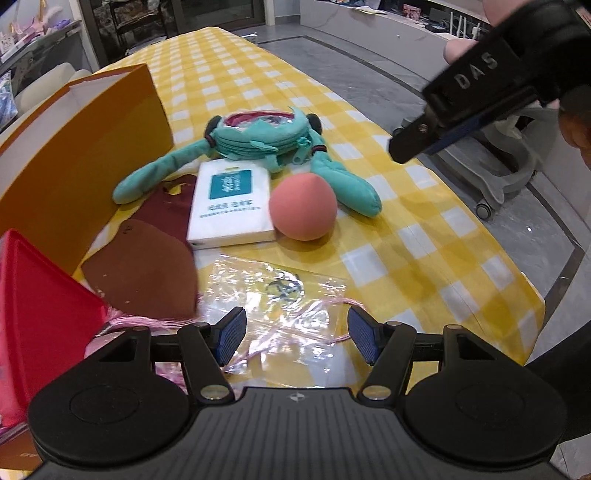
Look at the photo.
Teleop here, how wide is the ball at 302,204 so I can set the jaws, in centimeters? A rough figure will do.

5 centimeters

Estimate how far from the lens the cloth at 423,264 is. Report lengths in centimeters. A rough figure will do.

20 centimeters

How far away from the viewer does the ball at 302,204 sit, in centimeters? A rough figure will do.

19 centimeters

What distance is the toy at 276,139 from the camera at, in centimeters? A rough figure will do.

24 centimeters

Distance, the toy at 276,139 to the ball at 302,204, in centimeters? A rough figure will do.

9 centimeters

